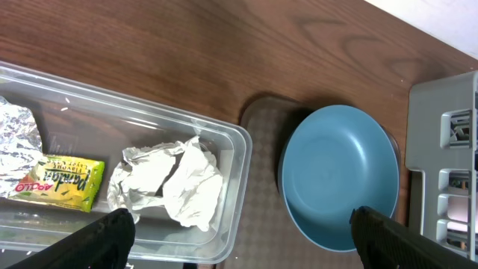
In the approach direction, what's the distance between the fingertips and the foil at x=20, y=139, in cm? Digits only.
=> 15.0
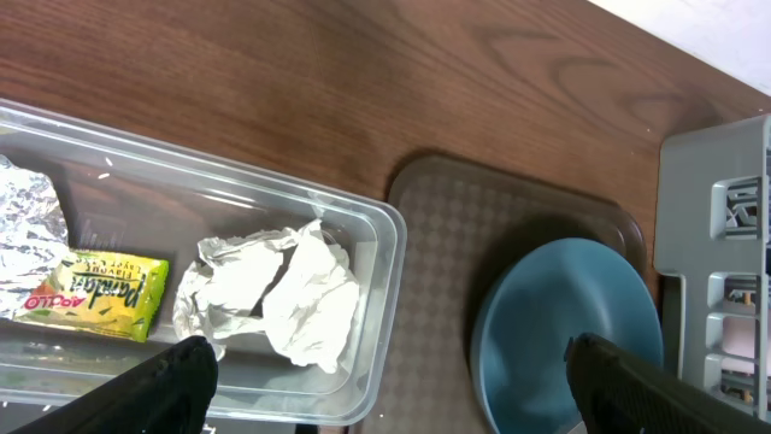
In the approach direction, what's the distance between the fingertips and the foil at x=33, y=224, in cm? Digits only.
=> 15.0
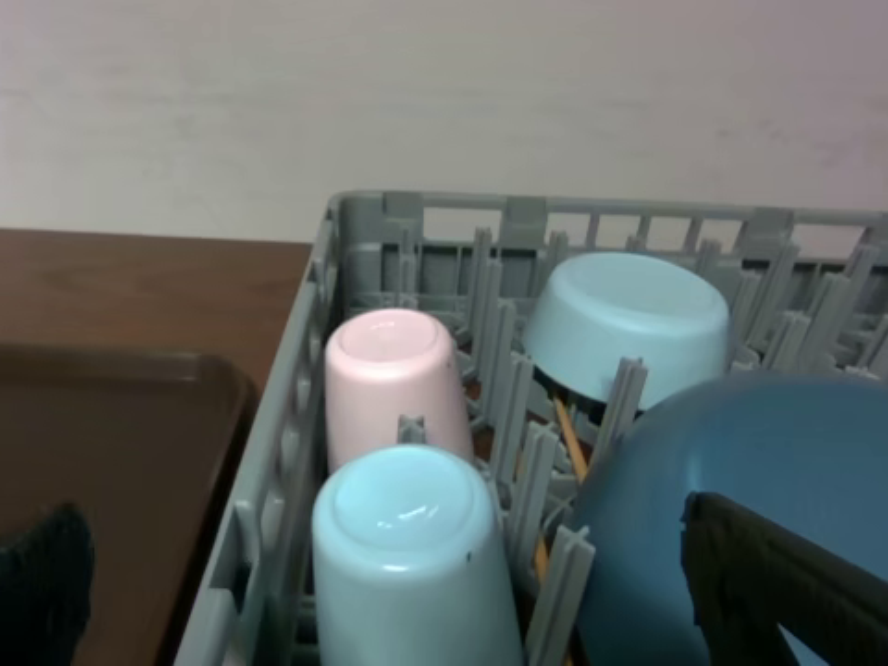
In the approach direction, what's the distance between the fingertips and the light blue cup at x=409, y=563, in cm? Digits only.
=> 5.3
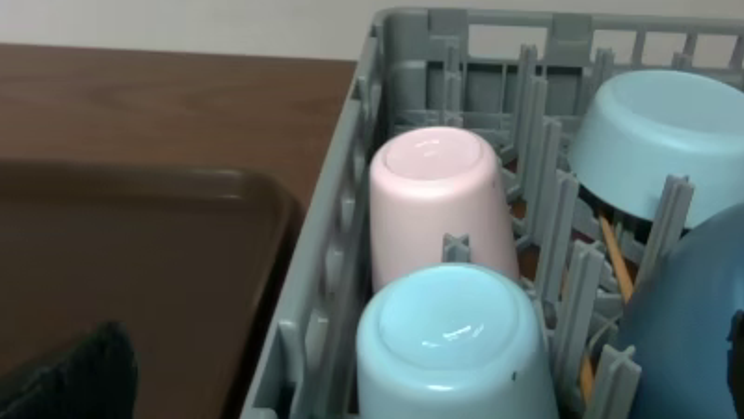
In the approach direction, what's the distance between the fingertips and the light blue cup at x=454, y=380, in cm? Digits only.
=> 5.3
